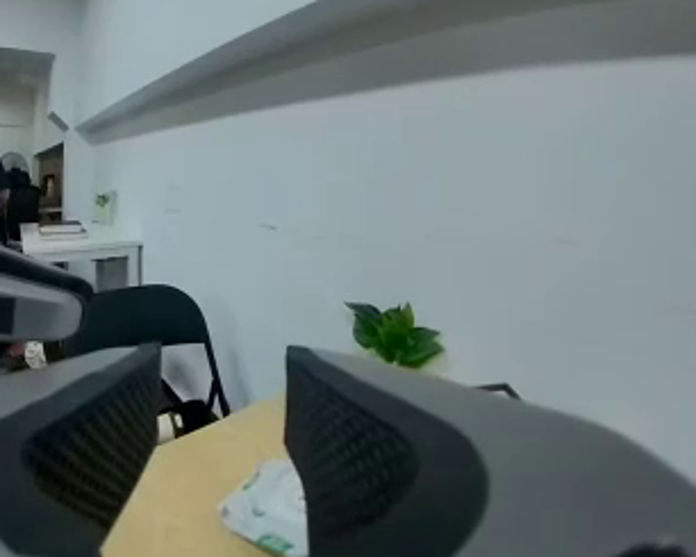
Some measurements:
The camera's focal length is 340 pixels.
At what distance from the camera does the surface at 217,1 appear?
Answer: 711 mm.
What distance is the surface at 462,230 from the camera at?
Answer: 672 mm.
what depth is the surface at 117,10 at
Answer: 1209 mm.
Report the point-to-point distance between the surface at 117,10 and the surface at 217,1.
Answer: 1227 mm.
How far is the surface at 189,92 from where the picture was taken?
Answer: 1142 mm.
For this image, is the surface at 428,87 less than 1400 mm away from the camera? Return a boolean.
Answer: True
depth of the surface at 262,296
Answer: 1062 mm.
